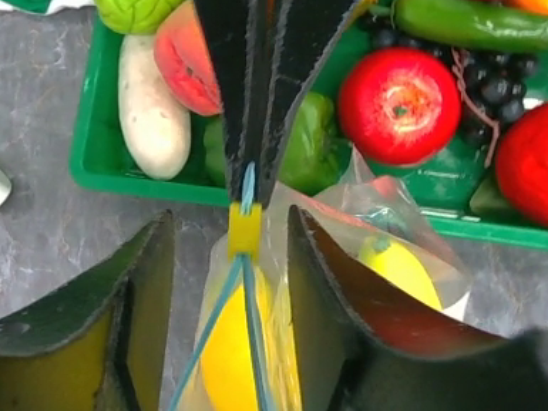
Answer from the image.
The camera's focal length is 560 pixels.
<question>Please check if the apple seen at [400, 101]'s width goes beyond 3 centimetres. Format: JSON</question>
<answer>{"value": true}</answer>
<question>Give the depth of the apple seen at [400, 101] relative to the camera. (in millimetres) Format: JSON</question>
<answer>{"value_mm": 340}</answer>
